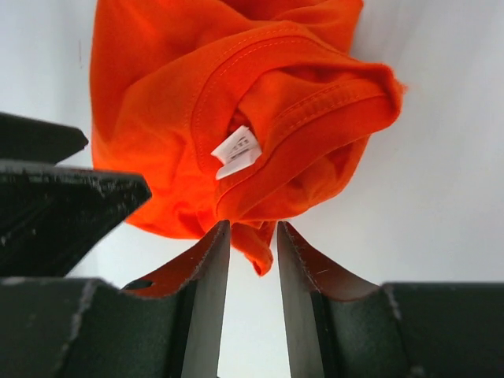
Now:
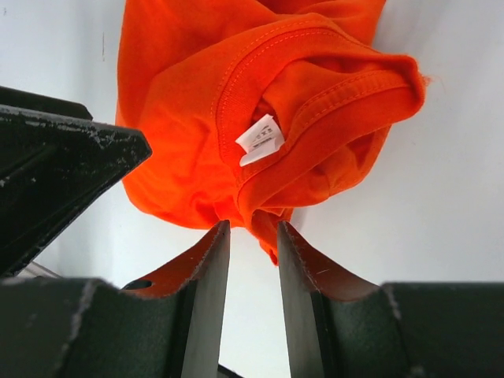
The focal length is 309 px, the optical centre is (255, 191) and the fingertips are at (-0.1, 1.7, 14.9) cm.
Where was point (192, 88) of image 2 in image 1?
[166, 99]
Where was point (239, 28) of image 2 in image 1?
[213, 36]
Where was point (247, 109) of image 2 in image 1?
[222, 120]
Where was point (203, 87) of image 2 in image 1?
[177, 98]
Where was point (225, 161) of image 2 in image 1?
[204, 172]
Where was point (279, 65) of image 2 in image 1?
[254, 76]
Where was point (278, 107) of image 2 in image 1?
[253, 118]
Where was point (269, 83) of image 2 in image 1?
[244, 93]
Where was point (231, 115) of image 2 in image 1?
[207, 126]
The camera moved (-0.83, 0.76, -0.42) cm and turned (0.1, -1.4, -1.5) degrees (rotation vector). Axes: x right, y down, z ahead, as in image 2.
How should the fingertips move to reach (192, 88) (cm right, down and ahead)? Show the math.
Same point in image 1: (166, 99)
Lens distortion: small
Without the rotation = (166, 99) rotated by (-0.1, 1.4, 1.5) degrees = (177, 98)
Disparity in x = 177 - 192 = -15 px
Pixels from centre = 177 - 255 = -78 px
Depth = (focal length × move right - pixels from centre × move ahead) / disparity = (309 × (-0.83) - (-78) × (-0.42)) / (-15) = (-256.47 - 32.76) / (-15) = -289.23 / (-15) = 19.3 cm
Right of the camera = (x - centre x) × depth / focal length = (192 - 255) × 19.3 / 309 = -3.9 cm
Down from the camera = (y - centre y) × depth / focal length = (88 - 191) × 19.3 / 309 = -6.4 cm
Offset = (right, down, depth) - fingertips = (-3.9, -6.4, 19.3) - (-0.1, 1.7, 14.9) = (-3.8, -8.1, 4.4) cm
Is that point where the fingertips would close? no
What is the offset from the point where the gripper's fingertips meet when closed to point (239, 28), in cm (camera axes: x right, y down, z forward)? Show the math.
Same point in image 1: (213, 36)
Lens distortion: small
Without the rotation = (213, 36) rotated by (-0.1, 1.4, 1.5) degrees = (225, 36)
Disparity in x = 225 - 239 = -14 px
Pixels from centre = 225 - 255 = -30 px
Depth = (focal length × move right - pixels from centre × move ahead) / disparity = (309 × (-0.83) - (-30) × (-0.42)) / (-14) = (-256.47 - 12.6) / (-14) = -269.07 / (-14) = 19.2 cm
Right of the camera = (x - centre x) × depth / focal length = (239 - 255) × 19.2 / 309 = -1.0 cm
Down from the camera = (y - centre y) × depth / focal length = (28 - 191) × 19.2 / 309 = -10.1 cm
Offset = (right, down, depth) - fingertips = (-1.0, -10.1, 19.2) - (-0.1, 1.7, 14.9) = (-0.9, -11.8, 4.3) cm
Is that point where the fingertips would close? no
